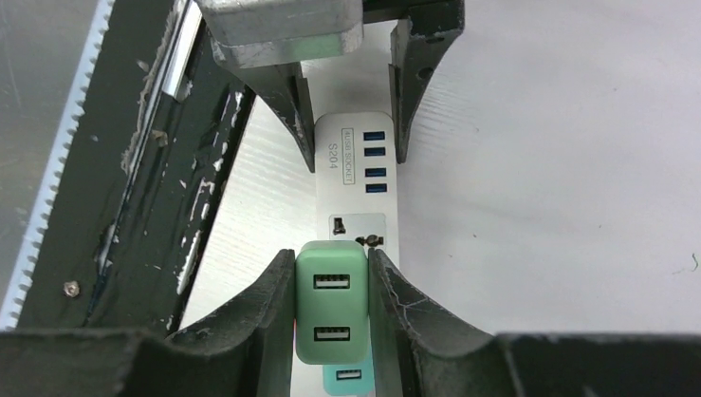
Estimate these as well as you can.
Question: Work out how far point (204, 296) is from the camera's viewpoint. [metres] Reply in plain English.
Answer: The depth of point (204, 296) is 0.283 metres.

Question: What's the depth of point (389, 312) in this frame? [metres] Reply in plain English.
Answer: Seen from the camera, point (389, 312) lies at a depth of 0.087 metres.

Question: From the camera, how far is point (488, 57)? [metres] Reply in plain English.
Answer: Looking through the camera, point (488, 57) is about 0.278 metres away.

